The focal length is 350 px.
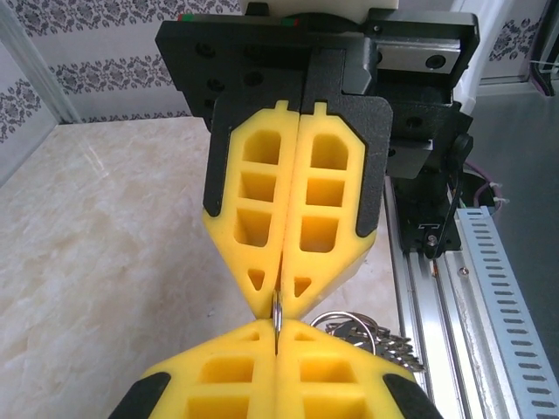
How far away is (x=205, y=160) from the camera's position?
2.024 feet

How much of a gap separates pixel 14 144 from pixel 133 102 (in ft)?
0.861

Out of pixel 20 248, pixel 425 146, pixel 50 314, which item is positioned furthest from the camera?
pixel 20 248

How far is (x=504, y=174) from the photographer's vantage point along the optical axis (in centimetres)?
49.0

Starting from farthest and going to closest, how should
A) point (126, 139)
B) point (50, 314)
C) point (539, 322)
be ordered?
1. point (126, 139)
2. point (50, 314)
3. point (539, 322)

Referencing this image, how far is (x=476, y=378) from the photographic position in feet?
1.065

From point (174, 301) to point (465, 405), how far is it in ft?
1.081

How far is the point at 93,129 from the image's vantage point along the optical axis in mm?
754

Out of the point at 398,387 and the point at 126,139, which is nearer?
the point at 398,387

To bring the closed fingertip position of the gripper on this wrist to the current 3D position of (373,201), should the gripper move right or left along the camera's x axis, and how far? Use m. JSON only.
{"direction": "right", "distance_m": 0.027}

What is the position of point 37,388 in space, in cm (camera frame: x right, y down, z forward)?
(-26.4, 19.6, 38.0)

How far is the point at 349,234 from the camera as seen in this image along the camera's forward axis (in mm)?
97

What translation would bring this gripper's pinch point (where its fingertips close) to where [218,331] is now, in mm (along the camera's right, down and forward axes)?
(-64, 103, 301)

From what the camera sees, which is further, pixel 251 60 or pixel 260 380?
pixel 251 60

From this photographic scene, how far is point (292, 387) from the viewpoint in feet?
0.200

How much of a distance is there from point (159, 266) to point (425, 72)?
42.8cm

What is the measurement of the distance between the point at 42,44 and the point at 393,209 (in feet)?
2.605

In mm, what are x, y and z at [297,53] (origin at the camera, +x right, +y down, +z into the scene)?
(7, -50, 107)

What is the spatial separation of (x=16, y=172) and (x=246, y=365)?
2.643 feet

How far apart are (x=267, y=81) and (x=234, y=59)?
1.7 cm

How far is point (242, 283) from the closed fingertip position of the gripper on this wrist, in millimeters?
18

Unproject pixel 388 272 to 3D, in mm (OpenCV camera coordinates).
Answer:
(138, 73, 414)

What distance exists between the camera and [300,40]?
0.347 feet

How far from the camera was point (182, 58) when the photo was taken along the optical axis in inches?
4.58

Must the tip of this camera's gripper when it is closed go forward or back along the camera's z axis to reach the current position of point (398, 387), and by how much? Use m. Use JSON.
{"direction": "back", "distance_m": 0.033}

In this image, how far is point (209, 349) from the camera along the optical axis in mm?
74
